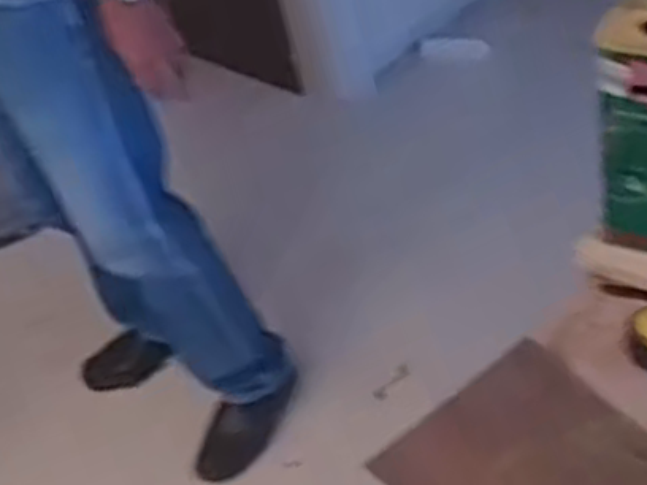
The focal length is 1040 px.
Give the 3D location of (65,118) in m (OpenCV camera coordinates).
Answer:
(-0.361, -0.174, 1.591)

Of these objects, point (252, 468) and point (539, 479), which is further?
point (252, 468)

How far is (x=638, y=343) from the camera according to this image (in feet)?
3.067

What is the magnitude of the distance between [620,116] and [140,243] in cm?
95.4

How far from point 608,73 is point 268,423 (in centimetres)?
117.9

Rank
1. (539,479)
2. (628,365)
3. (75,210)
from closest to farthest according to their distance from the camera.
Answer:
1. (539,479)
2. (628,365)
3. (75,210)

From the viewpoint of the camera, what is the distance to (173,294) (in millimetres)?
1830

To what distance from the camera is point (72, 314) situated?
2.375 m

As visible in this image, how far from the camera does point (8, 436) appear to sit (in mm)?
2261

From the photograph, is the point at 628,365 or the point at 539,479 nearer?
the point at 539,479

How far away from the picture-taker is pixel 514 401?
2.839 feet

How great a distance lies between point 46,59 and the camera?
60.51 inches

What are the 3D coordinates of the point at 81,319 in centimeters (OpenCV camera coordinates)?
(-51.7, 17.2, 237.4)

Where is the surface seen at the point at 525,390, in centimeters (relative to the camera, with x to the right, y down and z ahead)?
(17.2, 12.7, 87.1)

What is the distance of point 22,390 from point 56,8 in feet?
3.515

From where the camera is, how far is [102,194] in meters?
1.646

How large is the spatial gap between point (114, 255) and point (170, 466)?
1.574 feet

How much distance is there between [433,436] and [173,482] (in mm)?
1135

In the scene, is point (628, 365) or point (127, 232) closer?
point (628, 365)

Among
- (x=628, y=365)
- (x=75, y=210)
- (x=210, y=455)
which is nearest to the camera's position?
(x=628, y=365)

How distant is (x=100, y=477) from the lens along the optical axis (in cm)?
212.4

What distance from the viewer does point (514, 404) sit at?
0.864 metres

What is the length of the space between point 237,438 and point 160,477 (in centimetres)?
18.5
